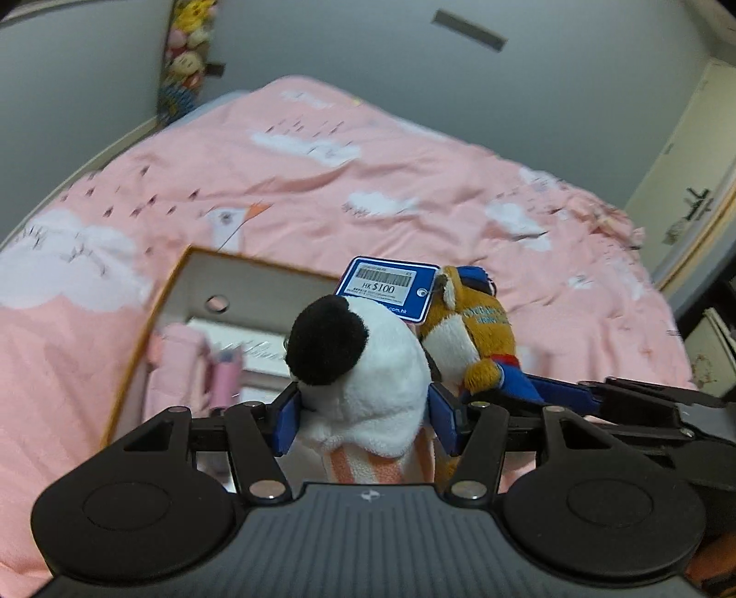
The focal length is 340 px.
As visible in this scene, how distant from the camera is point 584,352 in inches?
15.48

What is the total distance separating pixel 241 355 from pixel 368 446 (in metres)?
0.19

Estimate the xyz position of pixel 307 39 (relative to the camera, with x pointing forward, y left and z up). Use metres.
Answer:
(1.353, 0.319, 1.400)

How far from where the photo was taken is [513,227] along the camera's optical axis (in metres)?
0.68

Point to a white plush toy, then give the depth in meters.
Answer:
(368, 377), 0.125 meters

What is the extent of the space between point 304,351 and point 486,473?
0.08 metres

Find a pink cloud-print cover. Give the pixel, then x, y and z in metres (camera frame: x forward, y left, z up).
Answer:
[414,193], at (0.610, -0.084, 0.217)

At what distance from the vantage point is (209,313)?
33.0 centimetres

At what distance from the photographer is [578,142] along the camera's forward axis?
63.80 inches

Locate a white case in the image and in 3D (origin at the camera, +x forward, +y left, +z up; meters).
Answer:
(258,350), at (0.331, 0.111, -0.039)

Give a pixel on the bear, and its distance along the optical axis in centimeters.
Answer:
[479, 341], 16.5 centimeters

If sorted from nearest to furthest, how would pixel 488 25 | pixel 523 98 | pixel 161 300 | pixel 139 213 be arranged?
pixel 161 300 → pixel 139 213 → pixel 488 25 → pixel 523 98

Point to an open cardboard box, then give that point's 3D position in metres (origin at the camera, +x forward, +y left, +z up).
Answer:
[138,350], at (0.191, 0.153, -0.026)

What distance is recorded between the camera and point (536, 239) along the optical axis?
742 mm

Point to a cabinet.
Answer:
[690, 193]

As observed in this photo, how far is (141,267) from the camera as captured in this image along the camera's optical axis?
1.005 feet

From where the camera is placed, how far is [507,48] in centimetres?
132.6

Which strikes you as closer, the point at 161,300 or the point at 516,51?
the point at 161,300

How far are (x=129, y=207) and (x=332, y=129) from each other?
1.796ft

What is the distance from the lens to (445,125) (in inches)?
65.88

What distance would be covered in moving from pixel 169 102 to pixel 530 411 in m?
2.06

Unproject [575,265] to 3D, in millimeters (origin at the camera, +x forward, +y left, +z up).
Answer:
(747, -515, 113)
